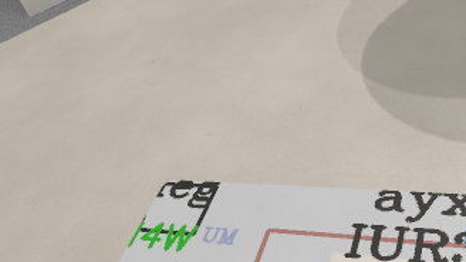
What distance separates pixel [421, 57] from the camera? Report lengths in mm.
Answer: 182 mm
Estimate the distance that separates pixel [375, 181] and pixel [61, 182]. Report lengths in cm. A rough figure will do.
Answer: 10 cm
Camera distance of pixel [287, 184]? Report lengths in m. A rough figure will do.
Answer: 0.16 m
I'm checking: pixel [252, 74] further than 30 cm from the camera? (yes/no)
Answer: no
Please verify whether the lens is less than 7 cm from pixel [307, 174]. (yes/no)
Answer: no
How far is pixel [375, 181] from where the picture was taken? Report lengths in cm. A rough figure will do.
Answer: 15 cm
